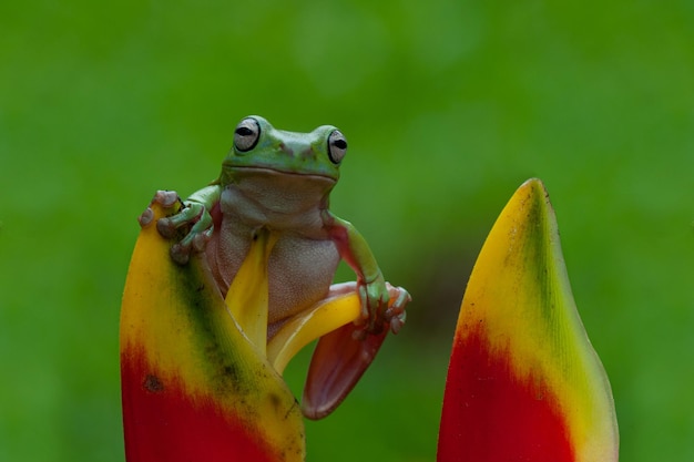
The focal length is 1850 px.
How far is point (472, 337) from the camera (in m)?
0.382
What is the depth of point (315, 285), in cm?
41.0
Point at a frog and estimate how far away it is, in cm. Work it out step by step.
Location: (298, 246)
Edges: (234, 131), (365, 368)
Span in the image = √((365 − 234)² + (368 − 131)²) = 271 px
Physical span ≈ 5.9 cm
Distance from the camera = focal length × physical span ÷ span in the image = 1850 × 5.9 ÷ 271 = 40.3 cm
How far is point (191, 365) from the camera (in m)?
0.374
